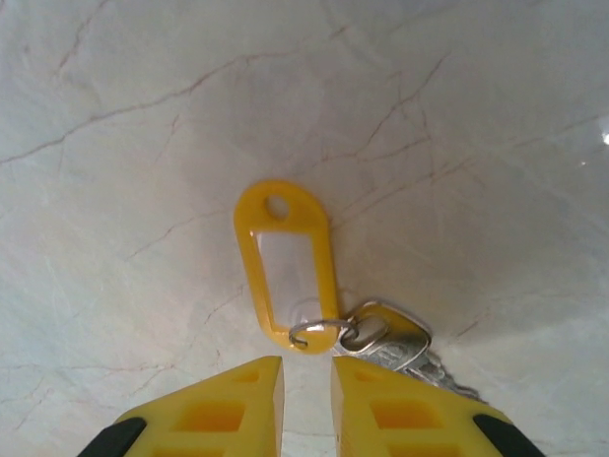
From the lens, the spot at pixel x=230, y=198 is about 0.088 meters away.
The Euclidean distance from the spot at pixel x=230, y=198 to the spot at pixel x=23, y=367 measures 0.151 meters.
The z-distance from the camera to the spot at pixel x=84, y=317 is 0.132 meters.
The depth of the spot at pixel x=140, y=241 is 0.104 meters.
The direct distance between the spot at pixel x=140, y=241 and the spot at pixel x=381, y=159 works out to 0.068 meters.
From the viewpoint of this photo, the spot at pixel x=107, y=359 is 0.143 meters away.
